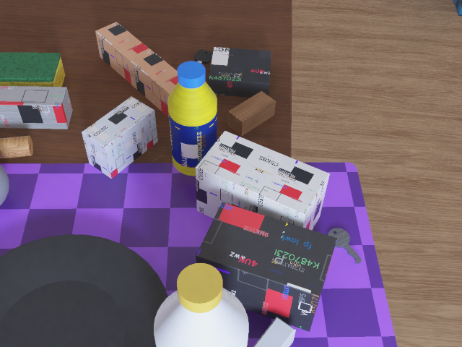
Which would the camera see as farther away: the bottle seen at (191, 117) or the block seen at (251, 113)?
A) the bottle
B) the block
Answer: B)
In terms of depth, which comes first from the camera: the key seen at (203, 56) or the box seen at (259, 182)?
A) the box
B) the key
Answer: A)
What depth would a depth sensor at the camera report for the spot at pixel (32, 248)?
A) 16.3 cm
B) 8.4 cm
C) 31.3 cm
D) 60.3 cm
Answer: D)
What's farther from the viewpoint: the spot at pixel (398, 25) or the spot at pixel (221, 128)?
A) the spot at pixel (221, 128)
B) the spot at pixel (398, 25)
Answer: B)
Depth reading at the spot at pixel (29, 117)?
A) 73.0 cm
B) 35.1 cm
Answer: A)
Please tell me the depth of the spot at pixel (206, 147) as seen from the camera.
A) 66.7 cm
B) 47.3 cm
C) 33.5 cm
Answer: A)
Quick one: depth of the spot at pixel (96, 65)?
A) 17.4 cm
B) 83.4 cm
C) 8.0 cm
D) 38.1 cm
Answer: B)
